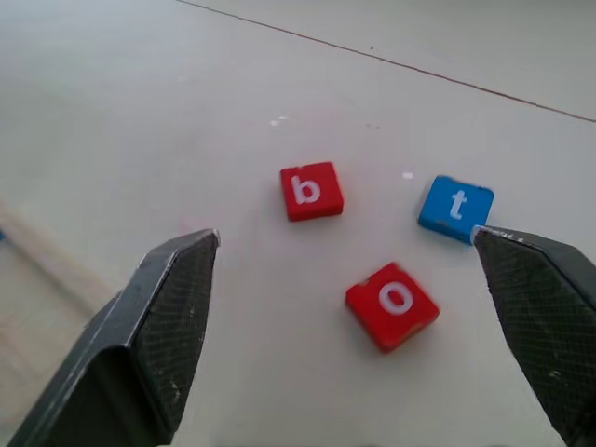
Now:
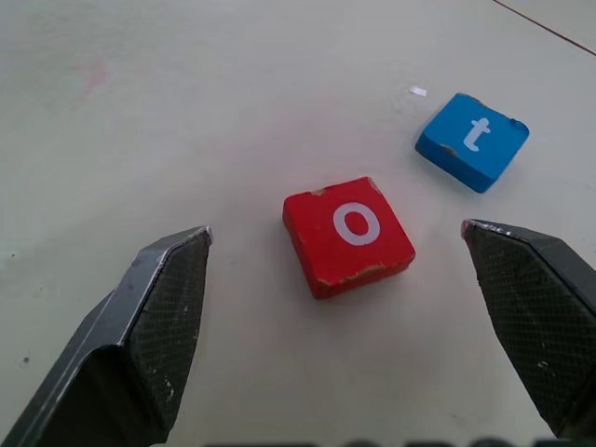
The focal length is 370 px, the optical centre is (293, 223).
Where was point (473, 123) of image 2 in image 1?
[453, 197]
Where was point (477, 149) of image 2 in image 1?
[460, 216]
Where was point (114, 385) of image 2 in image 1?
on the gripper
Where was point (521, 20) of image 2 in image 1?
[468, 87]
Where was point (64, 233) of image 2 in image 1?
hidden
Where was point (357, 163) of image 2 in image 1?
[381, 249]
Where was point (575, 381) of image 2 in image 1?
on the gripper
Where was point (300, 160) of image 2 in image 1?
[341, 259]
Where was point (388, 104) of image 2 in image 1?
[389, 194]
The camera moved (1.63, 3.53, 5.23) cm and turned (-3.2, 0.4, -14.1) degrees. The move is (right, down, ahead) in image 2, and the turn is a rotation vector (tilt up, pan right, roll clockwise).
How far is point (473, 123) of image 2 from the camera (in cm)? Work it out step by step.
Same point in image 1: (453, 197)
Lens distortion: small
Corrected for the turn = (453, 197) rotated by (3.2, -0.4, 14.1) degrees = (454, 216)
Shift in y = 216 - 123 = 93 px
Pixels from centre = 216 - 223 = -7 px
Depth = (focal length · move down - pixels from centre · move ahead) / shift = (370 · 3.53 - (-7) · 5.23) / 93 = (1306.1 - (-36.61)) / 93 = 1342.71 / 93 = 14.4 cm
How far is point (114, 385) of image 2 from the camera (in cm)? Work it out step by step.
Same point in image 1: it moves with the camera, so can't triangulate
Depth ≈ 5.8 cm
